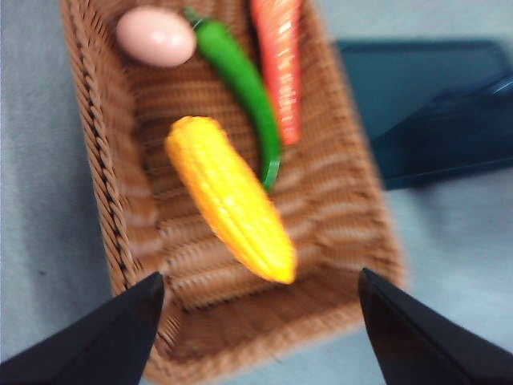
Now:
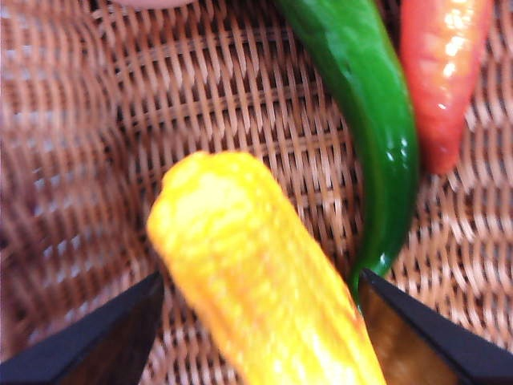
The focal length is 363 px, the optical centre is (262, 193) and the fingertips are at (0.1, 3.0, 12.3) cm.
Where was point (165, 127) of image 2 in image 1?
[160, 121]
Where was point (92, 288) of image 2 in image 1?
[130, 180]
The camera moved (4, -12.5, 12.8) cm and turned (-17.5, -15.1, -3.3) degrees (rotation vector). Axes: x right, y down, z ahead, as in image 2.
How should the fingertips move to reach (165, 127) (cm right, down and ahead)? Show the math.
Same point in image 1: (160, 121)
Lens distortion: small
With the camera's turn undone = (160, 121) rotated by (17.5, 15.1, 3.3) degrees = (261, -4)
Shift in y = -4 - 127 = -131 px
Pixels from centre = -4 - 193 = -197 px
Depth = (focal length * move down - pixels from centre * move ahead) / shift = (363 * (-12.5) - (-197) * 12.8) / (-131) = (-4537.5 - (-2521.6)) / (-131) = -2015.9 / (-131) = 15.4 cm
Right of the camera = (x - centre x) * depth / focal length = (165 - 262) * 15.4 / 363 = -4.1 cm
Down from the camera = (y - centre y) * depth / focal length = (127 - 193) * 15.4 / 363 = -2.8 cm
From the fingertips = (right, down, depth) - fingertips = (-4.1, -2.8, 15.4) - (0.1, 3.0, 12.3) = (-4.2, -5.8, 3.1) cm
Between the fingers? no
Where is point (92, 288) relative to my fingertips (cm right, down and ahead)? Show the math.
Same point in image 1: (130, 180)
Lens distortion: small
With the camera's turn undone = (130, 180) rotated by (17.5, 15.1, 3.3) degrees = (231, 63)
Shift in y = 63 - 288 = -225 px
Pixels from centre = 63 - 193 = -130 px
Depth = (focal length * move down - pixels from centre * move ahead) / shift = (363 * (-12.5) - (-130) * 12.8) / (-225) = (-4537.5 - (-1664)) / (-225) = -2873.5 / (-225) = 12.8 cm
Right of the camera = (x - centre x) * depth / focal length = (92 - 262) * 12.8 / 363 = -6.0 cm
Down from the camera = (y - centre y) * depth / focal length = (288 - 193) * 12.8 / 363 = 3.3 cm
From the fingertips = (right, down, depth) - fingertips = (-6.0, 3.3, 12.8) - (0.1, 3.0, 12.3) = (-6.1, 0.3, 0.5) cm
Between the fingers? no
